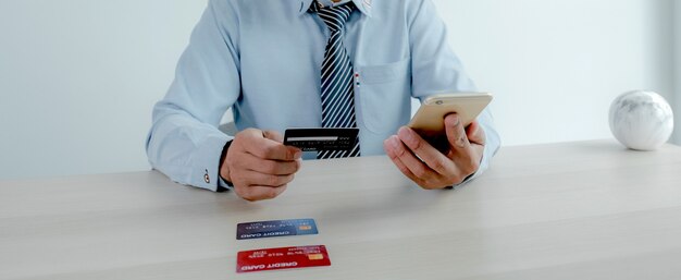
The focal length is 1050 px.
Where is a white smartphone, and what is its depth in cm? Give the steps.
Location: (448, 106)
Edges: (407, 125), (492, 97)
Apparent size = √((492 − 407)² + (125 − 97)²) = 89 px
Physical size ≈ 9.6 cm
Depth = focal length × physical size ÷ apparent size = 1050 × 9.6 ÷ 89 = 113.3 cm
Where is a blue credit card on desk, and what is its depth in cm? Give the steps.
Location: (275, 229)
Edges: (236, 231), (316, 226)
Apparent size = √((316 − 236)² + (231 − 226)²) = 80 px
Physical size ≈ 8.5 cm
Depth = focal length × physical size ÷ apparent size = 1050 × 8.5 ÷ 80 = 111.6 cm
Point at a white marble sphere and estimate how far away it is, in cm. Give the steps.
Location: (641, 120)
Edges: (610, 109), (671, 131)
Apparent size = √((671 − 610)² + (131 − 109)²) = 65 px
Physical size ≈ 9.2 cm
Depth = focal length × physical size ÷ apparent size = 1050 × 9.2 ÷ 65 = 148.6 cm
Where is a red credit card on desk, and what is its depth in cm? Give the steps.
Location: (282, 258)
Edges: (236, 262), (327, 255)
Apparent size = √((327 − 236)² + (262 − 255)²) = 91 px
Physical size ≈ 9.0 cm
Depth = focal length × physical size ÷ apparent size = 1050 × 9.0 ÷ 91 = 103.8 cm
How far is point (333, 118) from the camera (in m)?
1.56
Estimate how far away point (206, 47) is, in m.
1.55
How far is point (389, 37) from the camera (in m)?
1.62
